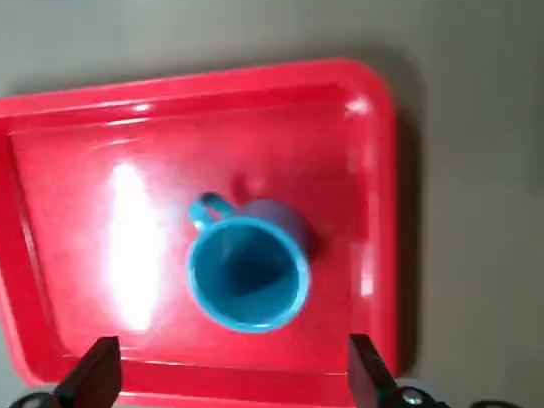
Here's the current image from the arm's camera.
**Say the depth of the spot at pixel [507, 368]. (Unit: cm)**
The camera is 29.6 cm from the spot at pixel [507, 368].

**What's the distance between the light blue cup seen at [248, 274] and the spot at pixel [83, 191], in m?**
Best guess: 0.156 m.

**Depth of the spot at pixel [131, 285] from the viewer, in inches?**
Looks like 13.2 in.

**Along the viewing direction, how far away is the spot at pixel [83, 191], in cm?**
The camera is 31.9 cm from the spot at pixel [83, 191].

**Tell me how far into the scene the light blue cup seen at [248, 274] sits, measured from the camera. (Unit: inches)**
11.7 in.

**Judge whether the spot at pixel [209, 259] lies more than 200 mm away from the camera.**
yep

